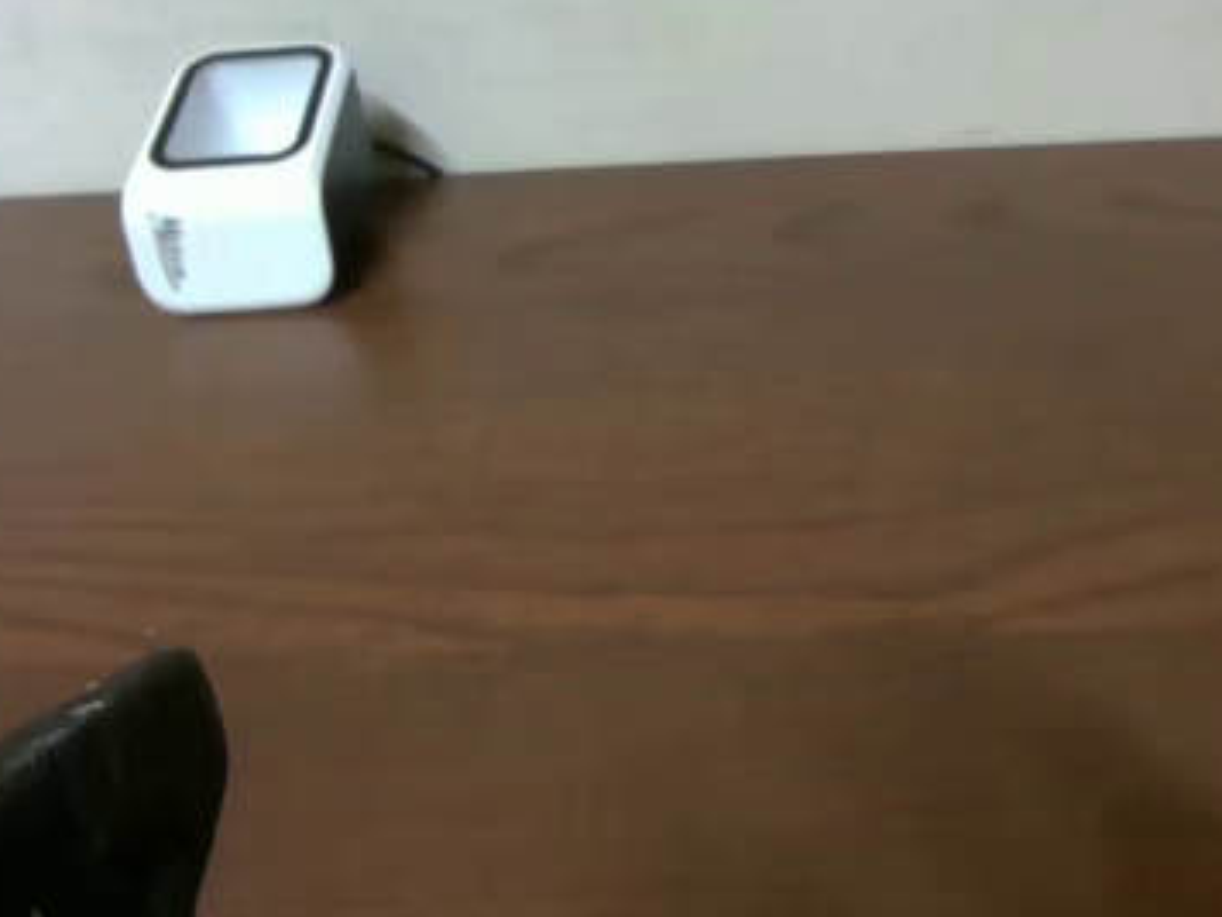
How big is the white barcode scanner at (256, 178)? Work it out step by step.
Real span ≈ 11.3 cm
Edges: (126, 188), (376, 169)
Span in the image = √((376 − 126)² + (188 − 169)²) = 251 px
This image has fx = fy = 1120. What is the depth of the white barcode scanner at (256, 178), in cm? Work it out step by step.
Distance = focal length × real span ÷ span in the image = 1120 × 11.3 ÷ 251 = 50.4 cm
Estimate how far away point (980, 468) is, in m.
0.379
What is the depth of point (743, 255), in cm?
52.1
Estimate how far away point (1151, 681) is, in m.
0.300
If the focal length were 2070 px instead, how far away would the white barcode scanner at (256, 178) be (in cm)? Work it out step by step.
Distance = focal length × real span ÷ span in the image = 2070 × 11.3 ÷ 251 = 93.2 cm
